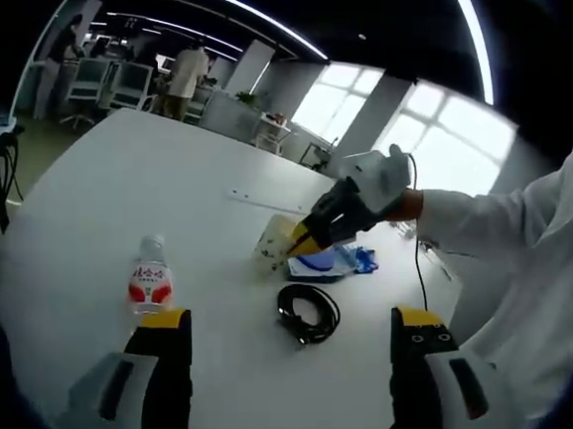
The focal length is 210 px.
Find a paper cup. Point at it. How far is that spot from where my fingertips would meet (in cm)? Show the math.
Where the fingertips would meet: at (287, 300), depth ~ 12.4 cm
Paper cup: at (270, 256), depth ~ 30.6 cm
Ahead = object depth - fingertip depth = 30.6 - 12.4 = 18.2 cm
Right of the fingertips ~ -2.8 cm
Down from the fingertips ~ 0.4 cm
Total distance = sqrt(ahead**2 + right**2 + down**2) = sqrt(18.2**2 + (-2.8)**2 + 0.4**2) = 18.4 cm
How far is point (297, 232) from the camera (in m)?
0.297
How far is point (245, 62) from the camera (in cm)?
437.4
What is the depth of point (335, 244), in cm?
27.8
